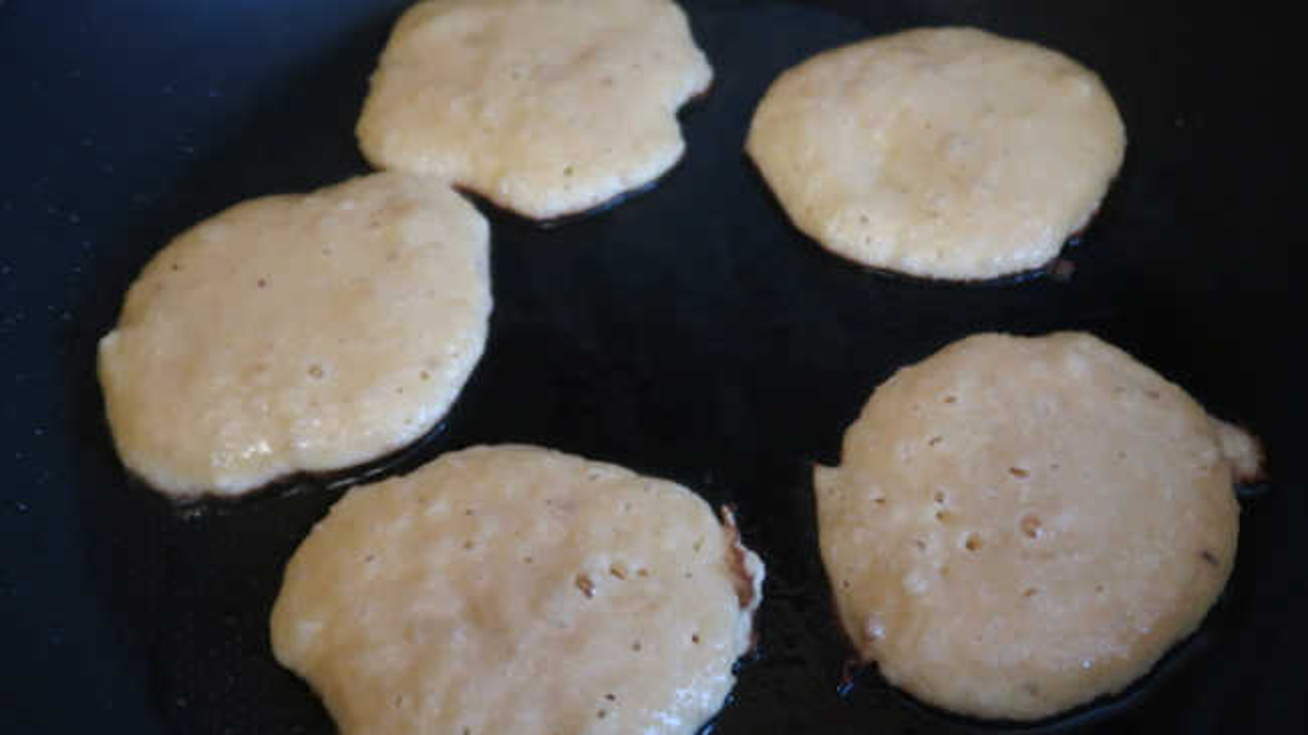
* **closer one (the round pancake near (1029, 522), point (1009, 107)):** the round pancake near (1029, 522)
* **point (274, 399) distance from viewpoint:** 13.6 inches
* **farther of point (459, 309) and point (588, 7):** point (588, 7)
